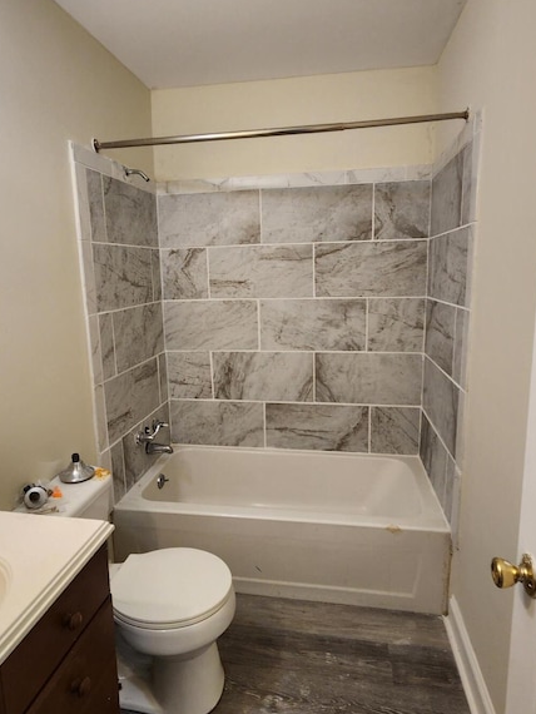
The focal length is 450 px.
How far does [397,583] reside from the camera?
6.70 feet

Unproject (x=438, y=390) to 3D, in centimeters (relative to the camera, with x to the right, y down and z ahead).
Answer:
(80, 15, 217)

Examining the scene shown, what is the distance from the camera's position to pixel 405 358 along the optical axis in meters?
2.54

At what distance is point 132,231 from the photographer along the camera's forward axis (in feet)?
7.39

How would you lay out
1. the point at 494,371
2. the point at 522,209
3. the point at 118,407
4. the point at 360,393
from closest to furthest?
the point at 522,209 < the point at 494,371 < the point at 118,407 < the point at 360,393

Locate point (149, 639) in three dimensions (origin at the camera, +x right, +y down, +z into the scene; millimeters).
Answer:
(-372, 880, 1418)

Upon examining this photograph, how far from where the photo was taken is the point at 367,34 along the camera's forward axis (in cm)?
196

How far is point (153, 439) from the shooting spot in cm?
246

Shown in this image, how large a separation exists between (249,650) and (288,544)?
0.44m

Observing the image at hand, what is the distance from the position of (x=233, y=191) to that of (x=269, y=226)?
286mm

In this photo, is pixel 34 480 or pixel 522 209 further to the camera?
pixel 34 480

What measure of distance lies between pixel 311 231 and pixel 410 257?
1.82 ft

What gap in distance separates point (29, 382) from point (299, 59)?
194 centimetres

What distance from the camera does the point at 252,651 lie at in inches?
72.1

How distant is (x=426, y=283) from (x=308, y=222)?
721 millimetres

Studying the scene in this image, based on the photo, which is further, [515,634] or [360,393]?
[360,393]

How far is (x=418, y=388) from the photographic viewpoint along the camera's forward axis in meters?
2.55

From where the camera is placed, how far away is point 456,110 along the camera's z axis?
75.6 inches

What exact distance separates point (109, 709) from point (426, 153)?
2.65m

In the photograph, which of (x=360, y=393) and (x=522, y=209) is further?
(x=360, y=393)

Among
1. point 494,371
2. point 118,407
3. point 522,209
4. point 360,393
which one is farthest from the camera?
point 360,393

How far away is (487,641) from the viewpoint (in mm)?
1524

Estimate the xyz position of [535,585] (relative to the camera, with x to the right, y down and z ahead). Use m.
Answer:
(0.42, 0.36, 0.74)
